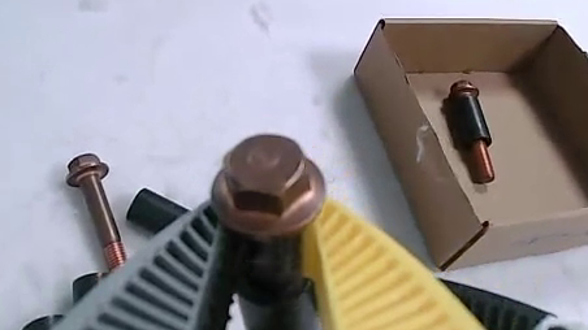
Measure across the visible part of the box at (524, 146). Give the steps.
Real size ≈ 15.5 cm
Endpoints: (471, 19), (567, 248)
Size in pixels = √((567 − 471)² + (248 − 19)²) = 248 px
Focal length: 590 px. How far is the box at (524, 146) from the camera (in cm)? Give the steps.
Depth = focal length × real size / size in pixels = 590 × 15.5 / 248 = 36.9 cm
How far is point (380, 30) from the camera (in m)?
0.362
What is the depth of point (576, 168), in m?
0.401
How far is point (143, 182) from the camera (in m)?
0.306
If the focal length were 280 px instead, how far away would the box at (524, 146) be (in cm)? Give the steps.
Depth = focal length × real size / size in pixels = 280 × 15.5 / 248 = 17.5 cm
